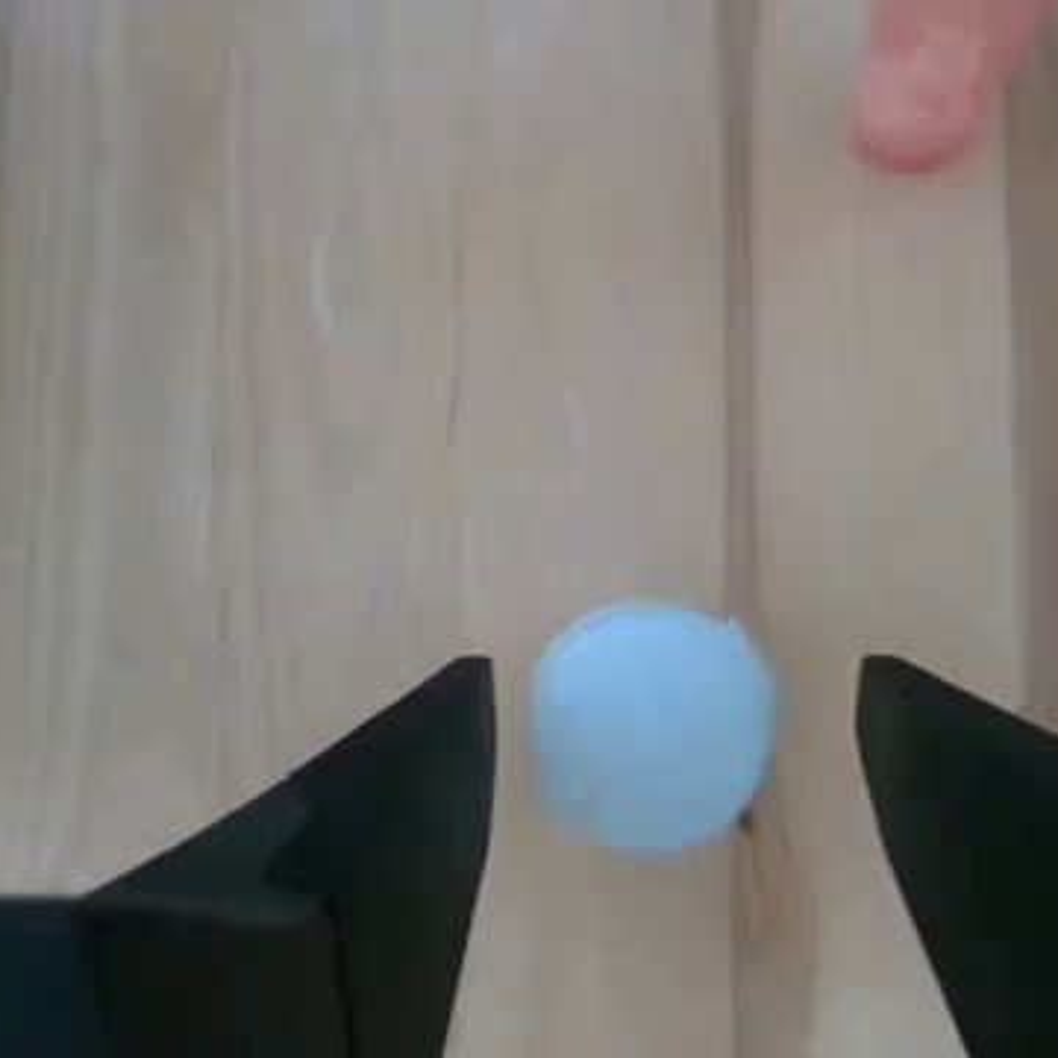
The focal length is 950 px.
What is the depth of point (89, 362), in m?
0.178
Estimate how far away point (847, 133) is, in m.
0.162
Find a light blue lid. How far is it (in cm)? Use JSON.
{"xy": [650, 724], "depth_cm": 9.9}
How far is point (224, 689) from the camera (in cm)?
17.0
